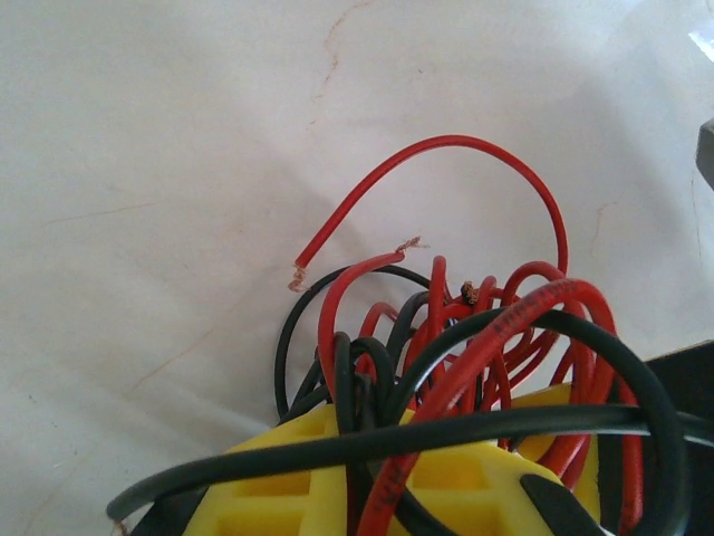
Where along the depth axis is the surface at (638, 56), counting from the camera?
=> 30.4 cm
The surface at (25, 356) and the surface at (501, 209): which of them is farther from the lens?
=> The surface at (501, 209)
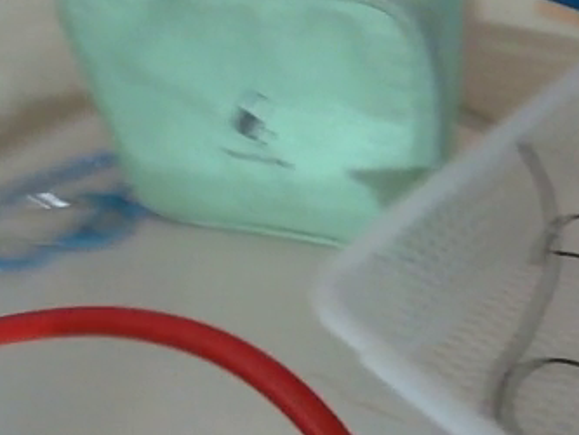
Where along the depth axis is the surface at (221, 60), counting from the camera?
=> 45.9 cm
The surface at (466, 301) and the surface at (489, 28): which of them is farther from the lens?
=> The surface at (489, 28)
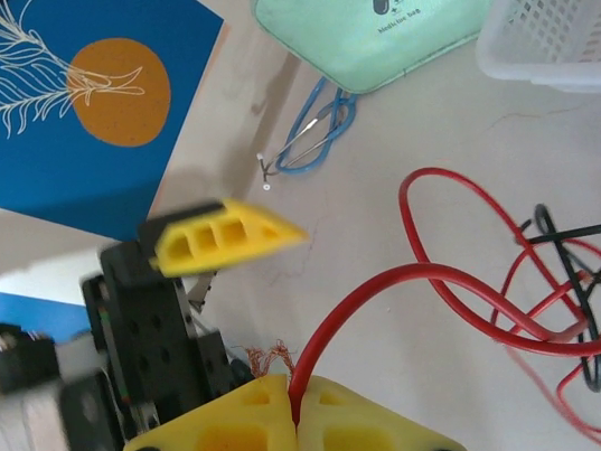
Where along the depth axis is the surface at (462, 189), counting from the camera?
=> 49.0 cm
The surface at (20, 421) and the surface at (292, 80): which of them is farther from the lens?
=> The surface at (292, 80)
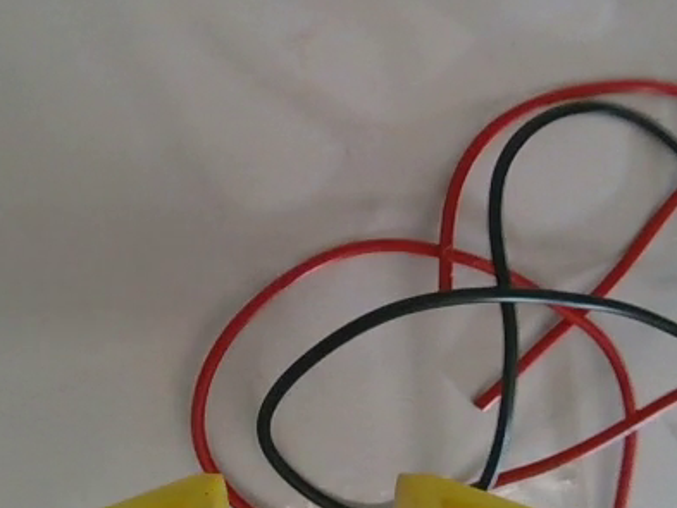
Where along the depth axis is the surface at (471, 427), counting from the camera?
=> 17.2 cm
